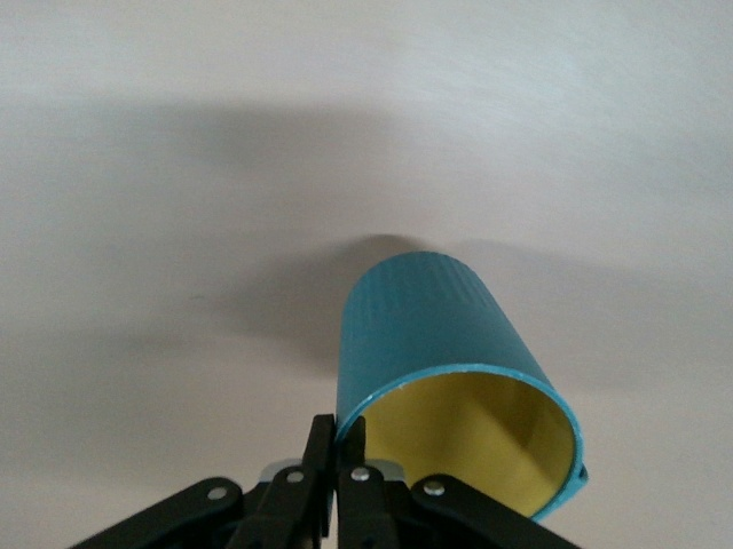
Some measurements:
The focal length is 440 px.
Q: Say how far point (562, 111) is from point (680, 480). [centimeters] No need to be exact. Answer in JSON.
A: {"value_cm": 27}
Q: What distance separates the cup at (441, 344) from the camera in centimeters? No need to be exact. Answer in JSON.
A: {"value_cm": 14}
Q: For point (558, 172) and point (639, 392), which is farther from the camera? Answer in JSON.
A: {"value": "point (639, 392)"}
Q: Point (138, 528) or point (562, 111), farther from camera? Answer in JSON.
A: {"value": "point (562, 111)"}
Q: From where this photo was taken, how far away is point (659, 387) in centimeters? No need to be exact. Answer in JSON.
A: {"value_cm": 29}
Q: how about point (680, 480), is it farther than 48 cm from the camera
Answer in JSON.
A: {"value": false}
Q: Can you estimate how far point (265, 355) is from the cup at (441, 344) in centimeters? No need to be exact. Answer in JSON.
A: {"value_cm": 19}
